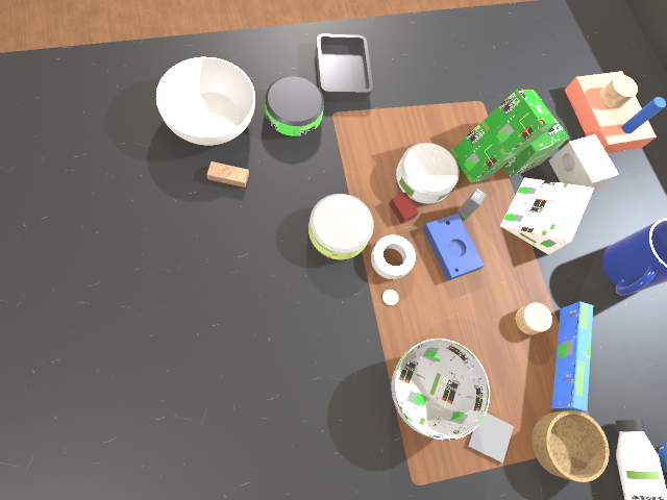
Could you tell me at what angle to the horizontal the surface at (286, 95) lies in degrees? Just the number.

0

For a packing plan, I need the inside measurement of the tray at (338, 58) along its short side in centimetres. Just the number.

6.9

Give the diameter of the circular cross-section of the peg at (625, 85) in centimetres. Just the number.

4.1

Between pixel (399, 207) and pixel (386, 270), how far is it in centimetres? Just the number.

9.5

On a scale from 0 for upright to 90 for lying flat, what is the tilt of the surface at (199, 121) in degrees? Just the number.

90

